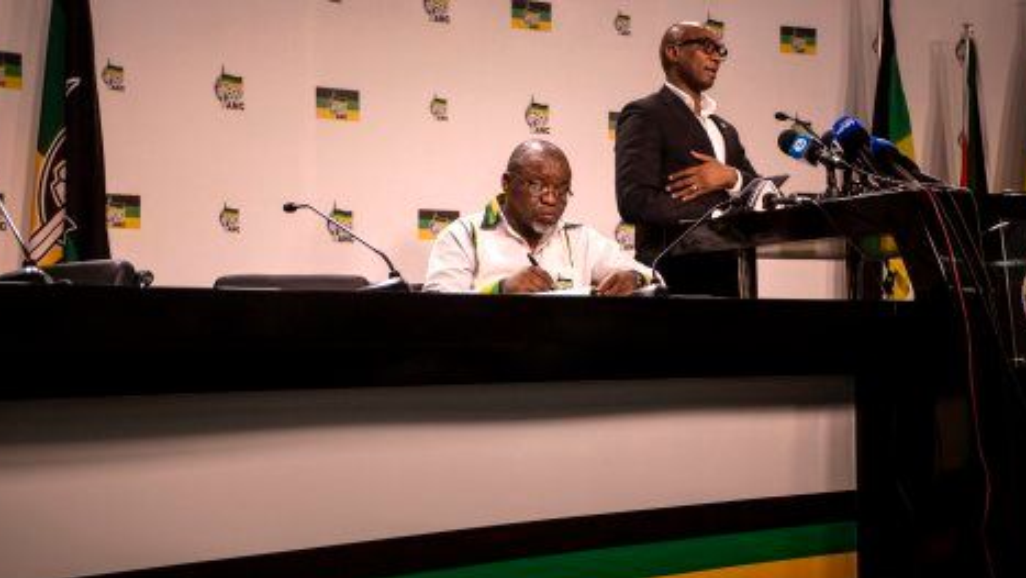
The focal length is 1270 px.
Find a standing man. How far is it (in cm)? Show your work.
Location: (679, 157)
Edges: (679, 291), (682, 23)
Apparent span = √((682 - 679)² + (291 - 23)²) = 268 px
True span ≈ 78.5 cm
Distance from the camera = focal length · true span / apparent span = 1270 · 78.5 / 268 = 372.0 cm
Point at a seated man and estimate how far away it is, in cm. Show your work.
Location: (530, 238)
Edges: (440, 234), (649, 269)
Apparent span = √((649 - 440)² + (269 - 234)²) = 212 px
True span ≈ 62.9 cm
Distance from the camera = focal length · true span / apparent span = 1270 · 62.9 / 212 = 376.8 cm
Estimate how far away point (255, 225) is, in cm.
463.4
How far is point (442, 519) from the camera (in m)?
2.276
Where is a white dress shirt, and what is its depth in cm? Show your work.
Location: (510, 253)
Edges: (431, 253), (649, 269)
Apparent span = √((649 - 431)² + (269 - 253)²) = 219 px
True span ≈ 65.3 cm
Distance from the camera = focal length · true span / apparent span = 1270 · 65.3 / 219 = 378.7 cm
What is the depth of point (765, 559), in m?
2.510
